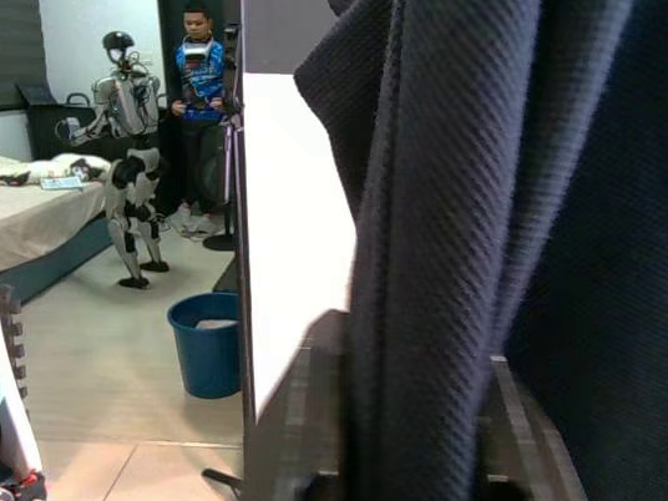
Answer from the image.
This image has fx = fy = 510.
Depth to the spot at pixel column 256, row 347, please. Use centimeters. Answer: roughly 108.5cm
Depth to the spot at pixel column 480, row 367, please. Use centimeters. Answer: roughly 6.3cm
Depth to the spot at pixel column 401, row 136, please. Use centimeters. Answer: roughly 6.4cm
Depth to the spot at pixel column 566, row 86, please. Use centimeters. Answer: roughly 6.6cm
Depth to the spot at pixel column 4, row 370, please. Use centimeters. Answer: roughly 71.8cm
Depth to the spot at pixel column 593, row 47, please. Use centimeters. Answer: roughly 6.4cm
